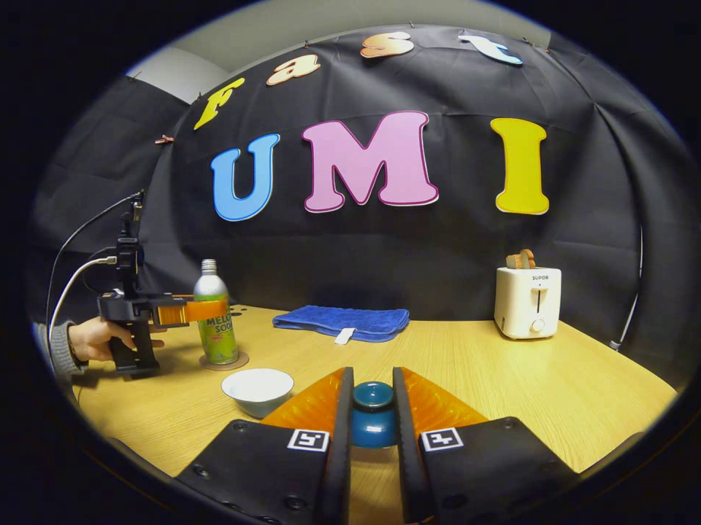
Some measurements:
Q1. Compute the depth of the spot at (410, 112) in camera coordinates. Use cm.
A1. around 52.5 cm

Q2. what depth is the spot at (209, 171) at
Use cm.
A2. around 84.3 cm

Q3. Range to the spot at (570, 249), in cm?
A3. around 41.1 cm

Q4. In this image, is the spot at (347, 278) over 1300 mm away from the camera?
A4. no

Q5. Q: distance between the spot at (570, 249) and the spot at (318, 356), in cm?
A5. around 69.3 cm

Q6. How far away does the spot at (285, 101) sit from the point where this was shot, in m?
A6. around 0.684 m

